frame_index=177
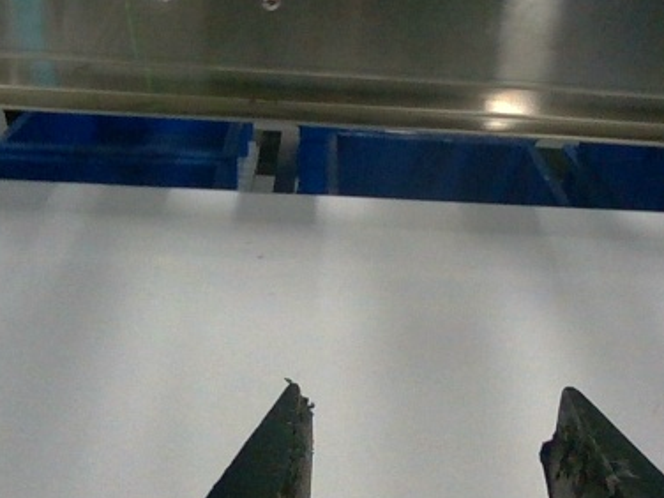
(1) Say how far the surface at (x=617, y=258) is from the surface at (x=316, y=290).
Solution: Around 21.1 centimetres.
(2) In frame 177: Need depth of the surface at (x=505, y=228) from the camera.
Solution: It's roughly 50.0 centimetres from the lens.
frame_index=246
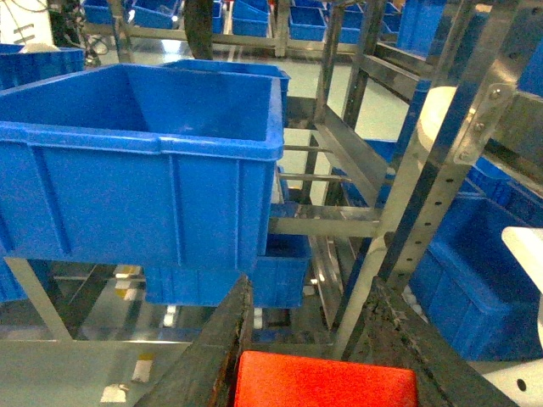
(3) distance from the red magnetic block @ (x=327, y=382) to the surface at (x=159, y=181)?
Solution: Close to 31.3 centimetres.
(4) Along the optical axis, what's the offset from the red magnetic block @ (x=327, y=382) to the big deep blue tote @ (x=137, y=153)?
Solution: by 24.8 centimetres
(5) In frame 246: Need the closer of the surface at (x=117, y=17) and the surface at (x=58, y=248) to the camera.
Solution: The surface at (x=58, y=248) is closer to the camera.
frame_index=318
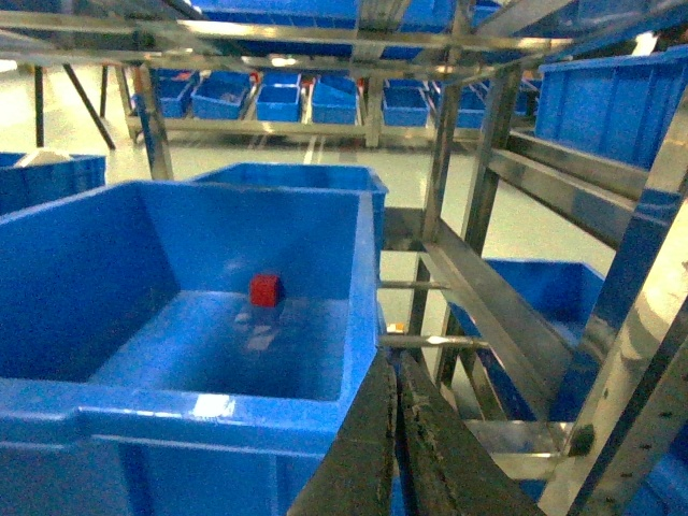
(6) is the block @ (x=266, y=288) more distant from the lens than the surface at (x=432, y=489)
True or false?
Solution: true
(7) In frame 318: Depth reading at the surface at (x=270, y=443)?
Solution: It's roughly 17.0 centimetres from the lens.
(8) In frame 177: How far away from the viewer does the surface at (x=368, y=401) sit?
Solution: It's roughly 37.8 centimetres from the lens.
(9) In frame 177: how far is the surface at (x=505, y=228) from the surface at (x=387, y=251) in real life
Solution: It comes to 9.2 centimetres.
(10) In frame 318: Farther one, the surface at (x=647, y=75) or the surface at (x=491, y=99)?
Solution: The farther one is the surface at (x=491, y=99).
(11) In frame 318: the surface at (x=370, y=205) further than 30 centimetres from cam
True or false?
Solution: true
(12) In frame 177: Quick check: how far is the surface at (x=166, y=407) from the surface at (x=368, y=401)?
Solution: Roughly 10.4 centimetres in a straight line.
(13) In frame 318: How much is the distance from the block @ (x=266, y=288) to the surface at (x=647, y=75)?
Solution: It's about 67.0 centimetres.
